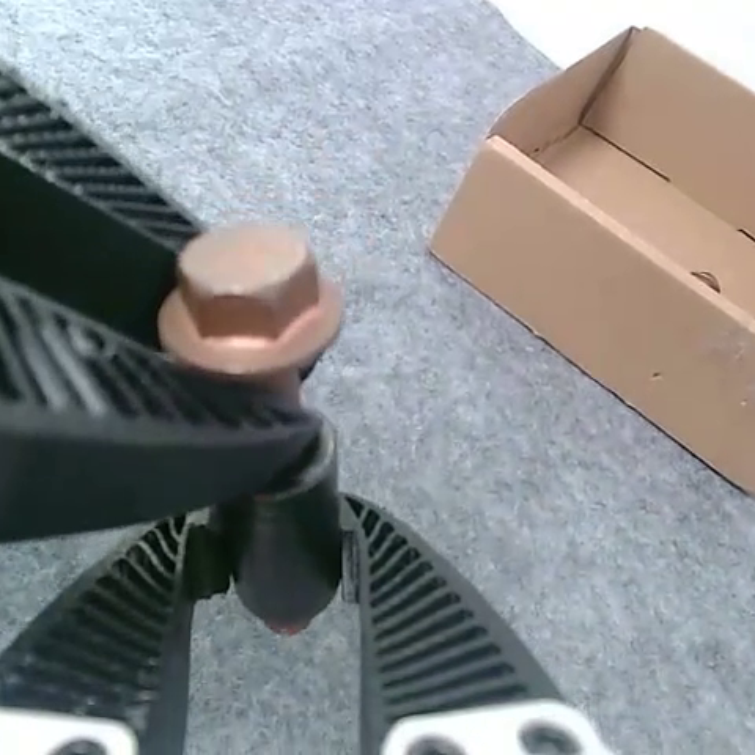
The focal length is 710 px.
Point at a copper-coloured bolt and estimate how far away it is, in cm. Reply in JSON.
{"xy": [254, 313], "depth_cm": 7.7}
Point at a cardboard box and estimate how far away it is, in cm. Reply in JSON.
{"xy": [637, 187], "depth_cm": 42.7}
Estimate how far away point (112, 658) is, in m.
0.085
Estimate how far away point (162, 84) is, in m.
0.361
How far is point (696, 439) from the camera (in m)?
0.312
